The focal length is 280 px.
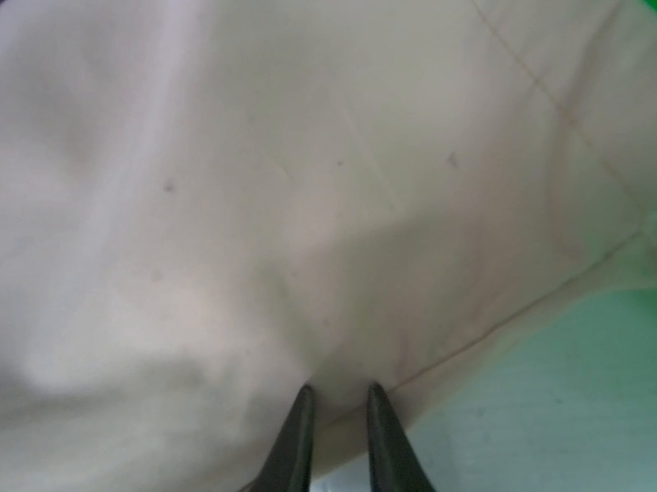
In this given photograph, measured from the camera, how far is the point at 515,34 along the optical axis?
95 mm

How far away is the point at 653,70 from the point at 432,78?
69mm

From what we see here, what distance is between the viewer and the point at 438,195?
0.094 metres

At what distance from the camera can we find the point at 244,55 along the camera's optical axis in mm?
107

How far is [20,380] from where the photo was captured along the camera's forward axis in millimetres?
96

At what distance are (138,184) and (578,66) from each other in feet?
0.514

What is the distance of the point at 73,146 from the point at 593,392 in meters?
0.194

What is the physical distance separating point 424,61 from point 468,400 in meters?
0.114

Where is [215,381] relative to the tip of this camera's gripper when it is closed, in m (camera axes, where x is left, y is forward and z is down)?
(0.042, 0.002, -0.006)

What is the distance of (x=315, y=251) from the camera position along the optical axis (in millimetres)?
97

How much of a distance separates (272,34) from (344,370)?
120 millimetres

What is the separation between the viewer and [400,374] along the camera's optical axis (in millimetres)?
90

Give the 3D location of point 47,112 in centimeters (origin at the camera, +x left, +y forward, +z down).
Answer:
(10.3, 10.5, -4.6)

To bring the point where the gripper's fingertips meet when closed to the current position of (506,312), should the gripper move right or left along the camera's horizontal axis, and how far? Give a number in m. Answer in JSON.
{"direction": "right", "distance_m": 0.055}

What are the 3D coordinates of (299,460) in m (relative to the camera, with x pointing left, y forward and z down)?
(0.007, 0.066, 0.047)

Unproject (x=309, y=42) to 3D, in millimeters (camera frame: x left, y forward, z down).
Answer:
(7, 106, -74)

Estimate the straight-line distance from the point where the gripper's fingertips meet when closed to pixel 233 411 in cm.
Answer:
3.6

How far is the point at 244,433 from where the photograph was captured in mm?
95

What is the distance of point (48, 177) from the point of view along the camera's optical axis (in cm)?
10.2

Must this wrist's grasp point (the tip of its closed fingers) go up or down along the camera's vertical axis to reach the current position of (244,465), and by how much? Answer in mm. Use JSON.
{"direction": "down", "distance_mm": 19}

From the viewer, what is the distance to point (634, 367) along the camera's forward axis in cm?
8.5
